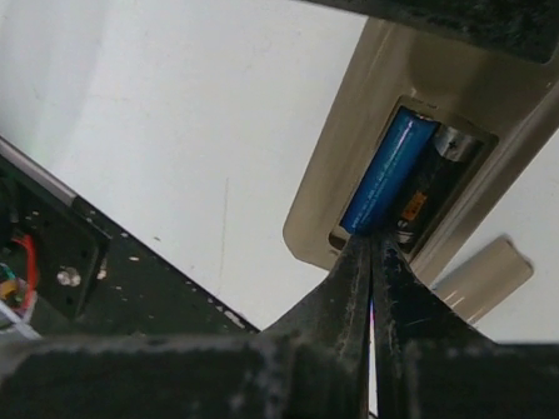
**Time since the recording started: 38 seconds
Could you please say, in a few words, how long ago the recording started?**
38 seconds ago.

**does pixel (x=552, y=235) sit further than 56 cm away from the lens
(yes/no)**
no

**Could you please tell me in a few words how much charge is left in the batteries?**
Can't tell from the photo.

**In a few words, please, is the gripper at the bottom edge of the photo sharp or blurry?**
It looks blurry.

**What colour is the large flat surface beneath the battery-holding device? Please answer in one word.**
White

